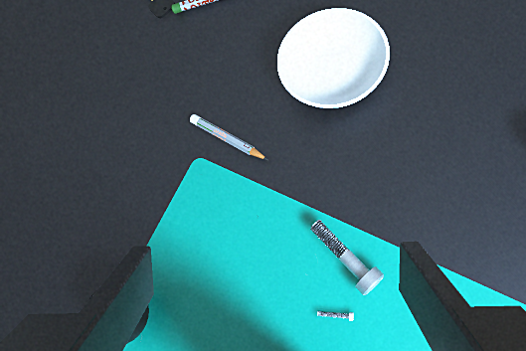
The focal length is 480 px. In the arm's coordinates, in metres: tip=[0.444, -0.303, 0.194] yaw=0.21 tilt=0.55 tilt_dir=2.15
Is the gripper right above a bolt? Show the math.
Bolt: at (335, 314)
Going straight down, the gripper lands at: (343, 297)
Error right in the image: about -0.007 m
Error up in the image: about -0.013 m
Image right, in the arm's axes = (cos(yaw), sin(yaw)) = (cos(0.21), sin(0.21)) = (0.978, 0.208)
Image up, in the arm's axes = (-sin(yaw), cos(yaw)) = (-0.208, 0.978)
Move = error right * image right + error up * image up = -0.007 * (0.978, 0.208) + (-0.013) * (-0.208, 0.978) = (-0.004, -0.014) m
New position = tip + move = (0.444, -0.303) + (-0.004, -0.014) = (0.440, -0.317) m
Length of the move = sqrt((-0.004)^2 + (-0.014)^2) = 0.015 m
Lined up (within 0.02 m)? 0.015 < 0.02, so yes
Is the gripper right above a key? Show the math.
Key: at (159, 3)
Going straight down, the gripper lands at: (343, 297)
Error right in the image: about -0.182 m
Error up in the image: about 0.313 m
Image right, in the arm's axes = (cos(yaw), sin(yaw)) = (cos(0.21), sin(0.21)) = (0.978, 0.208)
Image up, in the arm's axes = (-sin(yaw), cos(yaw)) = (-0.208, 0.978)
Move = error right * image right + error up * image up = -0.182 * (0.978, 0.208) + 0.313 * (-0.208, 0.978) = (-0.243, 0.268) m
New position = tip + move = (0.444, -0.303) + (-0.243, 0.268) = (0.201, -0.035) m
Length of the move = sqrt((-0.243)^2 + 0.268^2) = 0.362 m
Lined up (within 0.02 m)? 0.362 >= 0.02, so no
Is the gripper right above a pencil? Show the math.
Pencil: at (226, 136)
Going straight down, the gripper lands at: (343, 297)
Error right in the image: about -0.100 m
Error up in the image: about 0.146 m
Image right, in the arm's axes = (cos(yaw), sin(yaw)) = (cos(0.21), sin(0.21)) = (0.978, 0.208)
Image up, in the arm's axes = (-sin(yaw), cos(yaw)) = (-0.208, 0.978)
Move = error right * image right + error up * image up = -0.100 * (0.978, 0.208) + 0.146 * (-0.208, 0.978) = (-0.128, 0.122) m
New position = tip + move = (0.444, -0.303) + (-0.128, 0.122) = (0.316, -0.181) m
Length of the move = sqrt((-0.128)^2 + 0.122^2) = 0.177 m
Lined up (within 0.02 m)? 0.177 >= 0.02, so no
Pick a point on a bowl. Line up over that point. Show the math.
Bowl: at (333, 58)
Going straight down, the gripper lands at: (343, 297)
Error right in the image: about 0.004 m
Error up in the image: about 0.217 m
Image right, in the arm's axes = (cos(yaw), sin(yaw)) = (cos(0.21), sin(0.21)) = (0.978, 0.208)
Image up, in the arm's axes = (-sin(yaw), cos(yaw)) = (-0.208, 0.978)
Move = error right * image right + error up * image up = 0.004 * (0.978, 0.208) + 0.217 * (-0.208, 0.978) = (-0.041, 0.213) m
New position = tip + move = (0.444, -0.303) + (-0.041, 0.213) = (0.403, -0.090) m
Length of the move = sqrt((-0.041)^2 + 0.213^2) = 0.217 m
Lined up already (within 0.02 m)? 0.217 >= 0.02, so no
